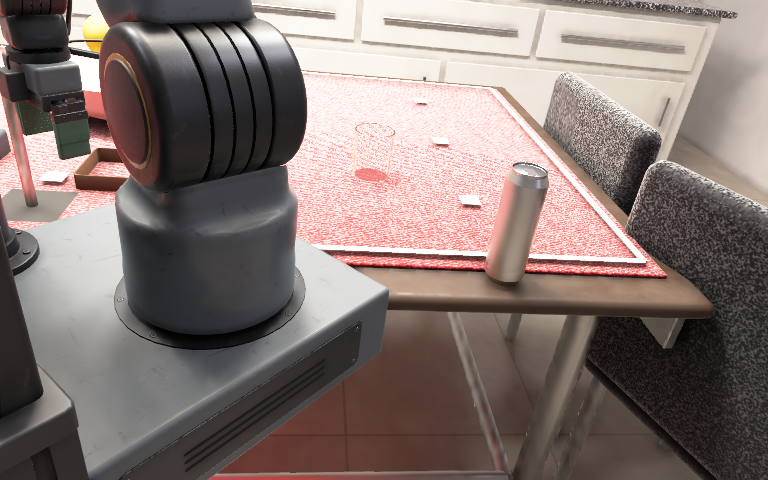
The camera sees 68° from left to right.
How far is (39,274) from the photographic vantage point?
1.604 ft

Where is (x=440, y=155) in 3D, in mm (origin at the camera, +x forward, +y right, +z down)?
(1256, 124, -186)

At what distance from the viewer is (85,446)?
34.9cm

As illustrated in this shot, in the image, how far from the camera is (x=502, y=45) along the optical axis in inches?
113.19

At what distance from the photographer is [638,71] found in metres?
3.035

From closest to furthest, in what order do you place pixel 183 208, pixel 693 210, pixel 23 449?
pixel 23 449, pixel 183 208, pixel 693 210

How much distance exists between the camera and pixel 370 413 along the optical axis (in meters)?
1.575

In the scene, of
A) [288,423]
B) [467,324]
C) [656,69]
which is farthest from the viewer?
[656,69]

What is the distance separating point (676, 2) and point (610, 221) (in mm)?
2540

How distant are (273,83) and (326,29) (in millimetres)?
2541

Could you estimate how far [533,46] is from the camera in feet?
9.557

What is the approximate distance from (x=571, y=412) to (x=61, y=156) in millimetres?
1469

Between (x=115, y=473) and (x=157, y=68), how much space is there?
0.246 metres

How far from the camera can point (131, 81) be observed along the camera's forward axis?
0.354m

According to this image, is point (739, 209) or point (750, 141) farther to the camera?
point (750, 141)

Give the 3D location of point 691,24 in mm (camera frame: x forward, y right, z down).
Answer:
(2934, 1579, -1107)

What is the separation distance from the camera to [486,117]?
1.531m

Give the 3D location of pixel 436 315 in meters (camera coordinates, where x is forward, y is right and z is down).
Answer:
(1.990, 0.183, 0.263)

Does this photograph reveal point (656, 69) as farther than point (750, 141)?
No

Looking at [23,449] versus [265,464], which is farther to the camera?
[265,464]

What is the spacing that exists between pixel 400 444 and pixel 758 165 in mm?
3062

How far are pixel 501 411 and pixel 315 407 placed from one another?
530mm

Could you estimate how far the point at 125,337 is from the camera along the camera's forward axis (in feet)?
1.425
